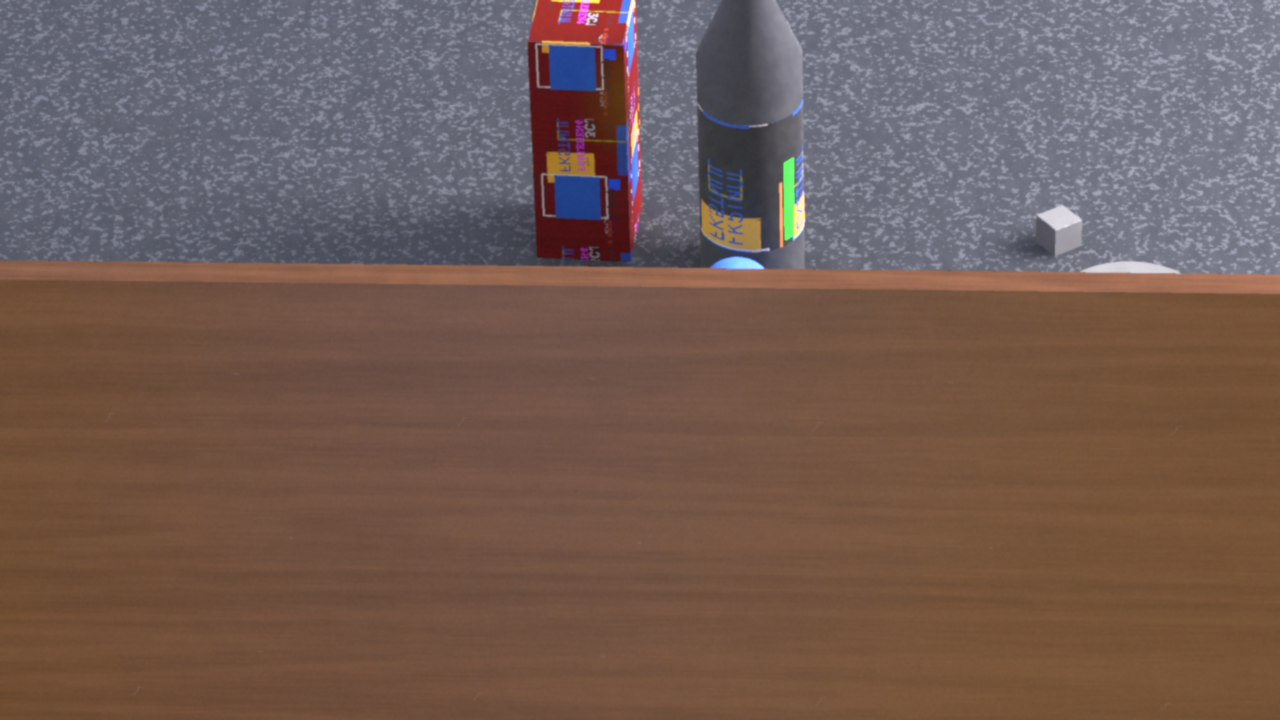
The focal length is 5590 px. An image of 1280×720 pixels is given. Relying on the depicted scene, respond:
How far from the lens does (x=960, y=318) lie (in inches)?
130.77

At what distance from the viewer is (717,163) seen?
4001 millimetres

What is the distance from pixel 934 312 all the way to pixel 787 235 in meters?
0.72

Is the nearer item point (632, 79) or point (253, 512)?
point (253, 512)

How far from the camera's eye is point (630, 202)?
407.9 centimetres

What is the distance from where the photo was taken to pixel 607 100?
401.7 centimetres

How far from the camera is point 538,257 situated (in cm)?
410.6

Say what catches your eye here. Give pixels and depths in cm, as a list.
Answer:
- block (1058,230): 407.9 cm

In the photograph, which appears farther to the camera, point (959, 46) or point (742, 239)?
point (959, 46)

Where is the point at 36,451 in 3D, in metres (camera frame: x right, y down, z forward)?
(-0.369, 0.056, 3.419)

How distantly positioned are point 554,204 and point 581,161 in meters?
0.04

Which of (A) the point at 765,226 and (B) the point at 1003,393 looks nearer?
(B) the point at 1003,393

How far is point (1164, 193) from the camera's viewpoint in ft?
13.63

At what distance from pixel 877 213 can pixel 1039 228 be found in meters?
0.13

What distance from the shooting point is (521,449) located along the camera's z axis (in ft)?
11.15

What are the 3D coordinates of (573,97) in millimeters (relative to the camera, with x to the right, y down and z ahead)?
(-48, -189, 4019)

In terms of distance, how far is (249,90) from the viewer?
4299mm

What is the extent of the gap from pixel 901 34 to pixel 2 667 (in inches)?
43.70
